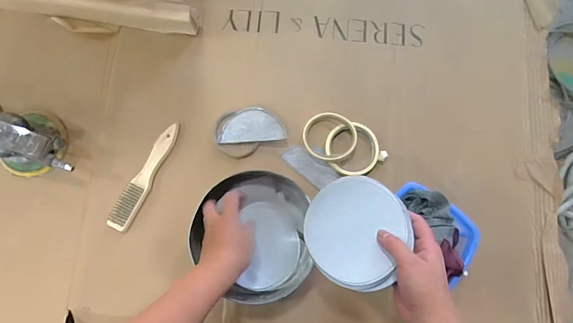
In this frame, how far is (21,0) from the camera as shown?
649 millimetres

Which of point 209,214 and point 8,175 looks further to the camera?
point 8,175

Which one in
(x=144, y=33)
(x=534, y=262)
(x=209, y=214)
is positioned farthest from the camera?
(x=144, y=33)

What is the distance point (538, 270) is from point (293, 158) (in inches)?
17.34

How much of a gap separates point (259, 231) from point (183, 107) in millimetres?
257

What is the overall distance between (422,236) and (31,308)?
24.26 inches

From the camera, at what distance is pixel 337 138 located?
649 millimetres

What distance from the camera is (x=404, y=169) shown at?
2.110ft

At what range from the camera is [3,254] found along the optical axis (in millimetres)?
619

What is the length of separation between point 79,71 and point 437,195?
0.64 m

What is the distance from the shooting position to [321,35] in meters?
0.69

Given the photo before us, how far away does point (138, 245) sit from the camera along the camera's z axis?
2.004 feet

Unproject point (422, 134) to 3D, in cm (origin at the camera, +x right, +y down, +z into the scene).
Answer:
(24.5, -4.8, 66.7)

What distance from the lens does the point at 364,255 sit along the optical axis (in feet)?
1.46

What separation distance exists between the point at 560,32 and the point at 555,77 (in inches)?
10.29

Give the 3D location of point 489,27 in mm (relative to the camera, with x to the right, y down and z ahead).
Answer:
(387, -255, 704)

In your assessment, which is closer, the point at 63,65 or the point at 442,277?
the point at 442,277

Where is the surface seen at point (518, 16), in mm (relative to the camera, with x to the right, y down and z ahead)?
(442, -276, 703)

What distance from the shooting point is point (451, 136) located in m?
0.66

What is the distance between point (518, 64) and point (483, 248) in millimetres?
341

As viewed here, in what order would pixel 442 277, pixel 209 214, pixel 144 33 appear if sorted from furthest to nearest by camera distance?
1. pixel 144 33
2. pixel 209 214
3. pixel 442 277

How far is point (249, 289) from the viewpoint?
1.791 feet
